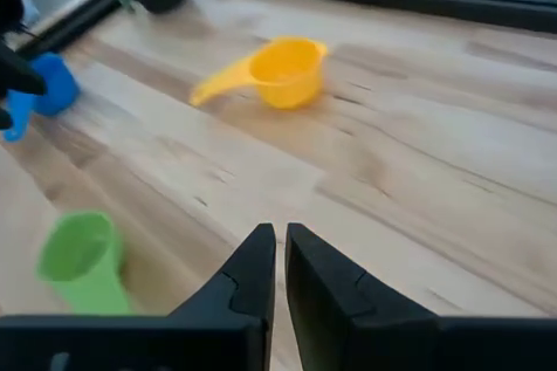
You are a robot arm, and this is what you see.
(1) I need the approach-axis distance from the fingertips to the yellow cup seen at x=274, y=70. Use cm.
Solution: 30.6 cm
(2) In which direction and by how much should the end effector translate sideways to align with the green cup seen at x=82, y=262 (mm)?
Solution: left by 153 mm
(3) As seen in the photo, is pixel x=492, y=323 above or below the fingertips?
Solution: below
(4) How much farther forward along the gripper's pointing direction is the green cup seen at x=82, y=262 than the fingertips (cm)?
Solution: 18.7 cm
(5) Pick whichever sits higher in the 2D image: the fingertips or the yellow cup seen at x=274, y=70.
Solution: the yellow cup seen at x=274, y=70
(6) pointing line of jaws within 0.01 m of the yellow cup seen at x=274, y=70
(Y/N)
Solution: N
